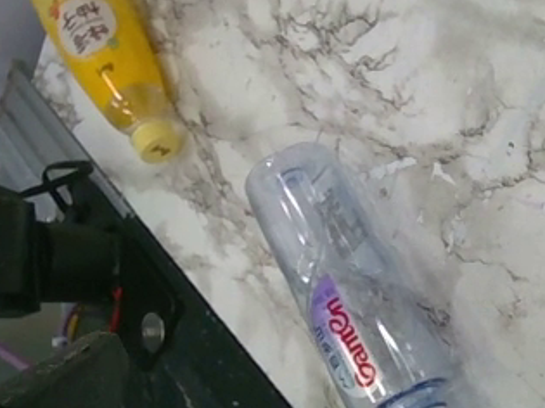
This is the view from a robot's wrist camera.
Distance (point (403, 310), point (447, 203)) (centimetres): 6
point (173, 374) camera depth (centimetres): 55
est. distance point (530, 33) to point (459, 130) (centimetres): 6
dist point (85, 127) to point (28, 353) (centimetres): 22
